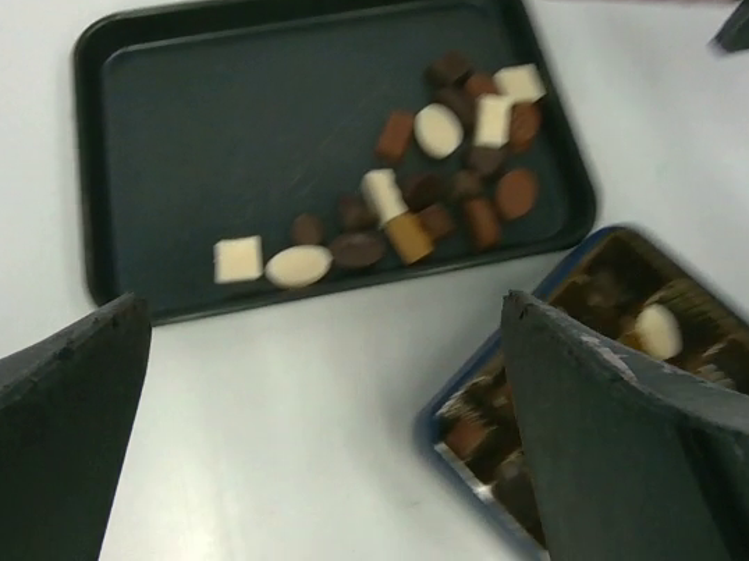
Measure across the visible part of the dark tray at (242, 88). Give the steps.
Actual span ≈ 33.8 cm
Opposite edges: (82, 176), (561, 105)
Span in the image = sqrt((561 - 82)^2 + (176 - 105)^2) = 484 px
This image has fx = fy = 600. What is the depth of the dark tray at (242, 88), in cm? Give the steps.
Depth = focal length * actual span / span in the image = 600 * 33.8 / 484 = 41.9 cm
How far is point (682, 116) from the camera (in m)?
0.45
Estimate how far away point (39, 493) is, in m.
0.09
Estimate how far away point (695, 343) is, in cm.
36.3
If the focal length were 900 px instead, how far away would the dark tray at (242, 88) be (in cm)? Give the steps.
Depth = focal length * actual span / span in the image = 900 * 33.8 / 484 = 62.9 cm
